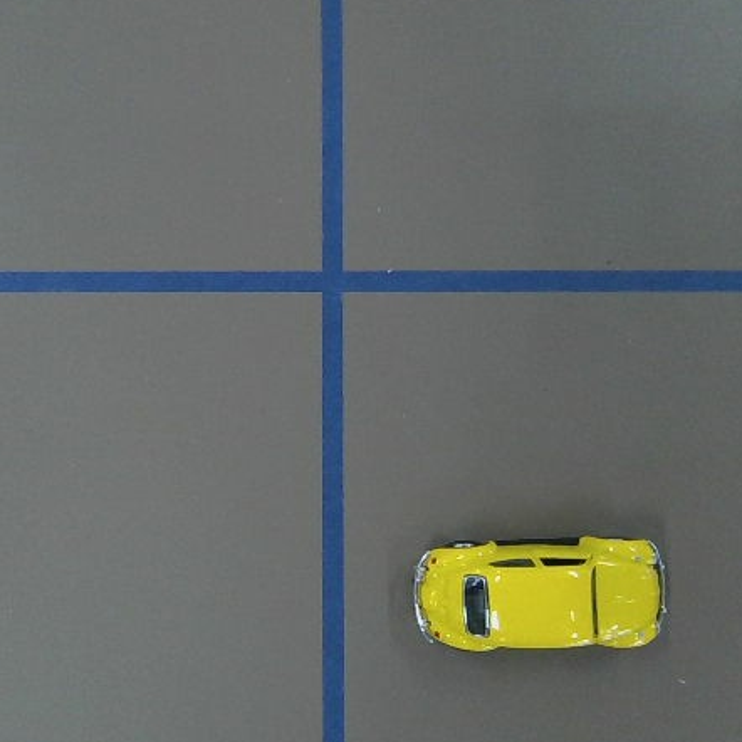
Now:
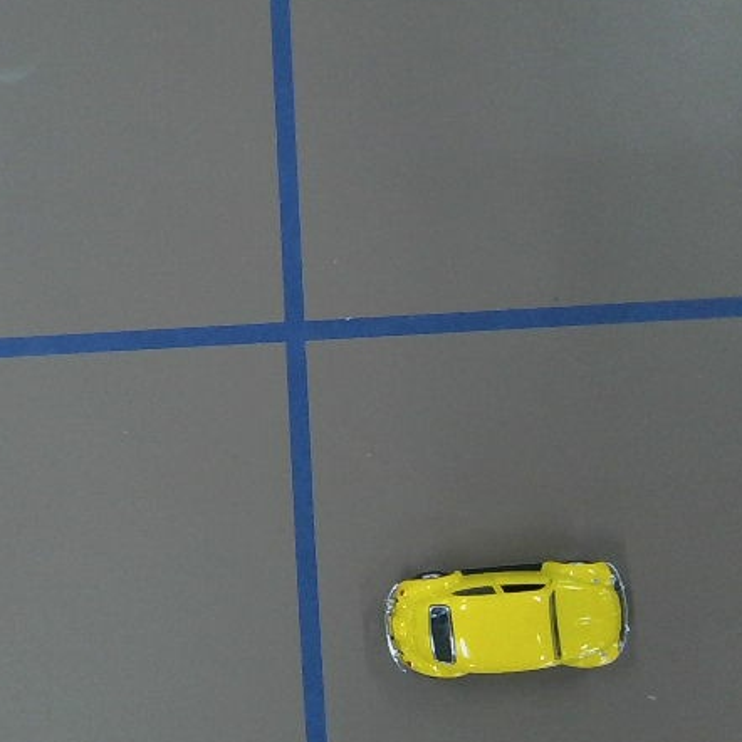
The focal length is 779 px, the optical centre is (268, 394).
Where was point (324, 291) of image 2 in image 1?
[365, 240]
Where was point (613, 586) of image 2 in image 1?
[654, 565]
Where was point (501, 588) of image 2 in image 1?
[540, 561]
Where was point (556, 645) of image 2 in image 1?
[594, 622]
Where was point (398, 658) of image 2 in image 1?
[425, 629]
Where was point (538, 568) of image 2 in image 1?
[575, 543]
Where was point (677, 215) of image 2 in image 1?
[741, 180]
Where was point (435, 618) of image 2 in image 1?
[469, 589]
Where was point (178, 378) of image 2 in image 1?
[206, 325]
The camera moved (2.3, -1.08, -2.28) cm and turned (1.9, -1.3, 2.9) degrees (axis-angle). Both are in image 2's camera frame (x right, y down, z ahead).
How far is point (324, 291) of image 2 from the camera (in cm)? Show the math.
Match in image 1: (365, 240)
Lens distortion: small
With the camera's turn undone = (365, 240) rotated by (-1.9, 1.3, -2.9) degrees = (375, 261)
Shift in x = 375 - 324 = 51 px
Pixels from centre = 375 - 268 = 107 px
Depth = (focal length × move right - pixels from centre × move ahead) / shift = (779 × 2.3 - 107 × (-2.28)) / 51 = (1791.7 - (-243.96)) / 51 = 2035.66 / 51 = 39.9 cm
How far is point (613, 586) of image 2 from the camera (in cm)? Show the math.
Match in image 1: (654, 565)
Lens distortion: small
With the camera's turn undone = (654, 565) rotated by (-1.9, 1.3, -2.9) degrees = (688, 574)
Shift in x = 688 - 613 = 75 px
Pixels from centre = 688 - 268 = 420 px
Depth = (focal length × move right - pixels from centre × move ahead) / shift = (779 × 2.3 - 420 × (-2.28)) / 75 = (1791.7 - (-957.6)) / 75 = 2749.3 / 75 = 36.7 cm
